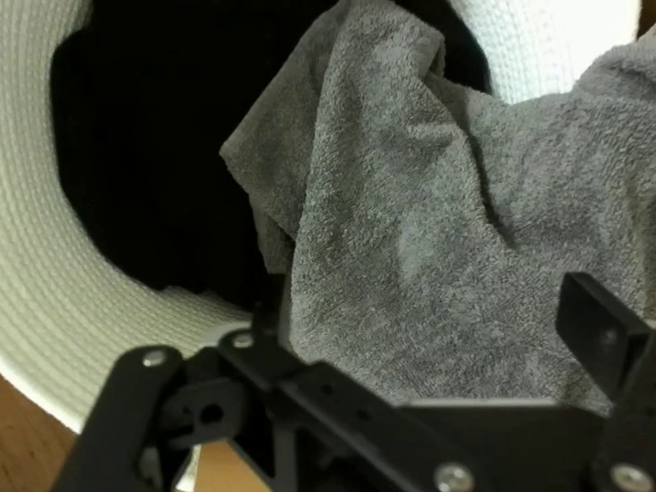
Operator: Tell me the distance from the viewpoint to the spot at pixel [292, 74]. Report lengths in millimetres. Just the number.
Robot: 378
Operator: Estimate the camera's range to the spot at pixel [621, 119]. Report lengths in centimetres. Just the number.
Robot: 23.7
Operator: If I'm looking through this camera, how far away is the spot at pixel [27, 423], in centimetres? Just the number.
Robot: 119.8
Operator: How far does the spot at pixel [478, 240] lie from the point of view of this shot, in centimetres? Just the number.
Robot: 28.8
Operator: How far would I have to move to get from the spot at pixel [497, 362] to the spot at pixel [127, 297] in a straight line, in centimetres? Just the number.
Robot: 27.9
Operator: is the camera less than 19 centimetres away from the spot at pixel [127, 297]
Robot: no
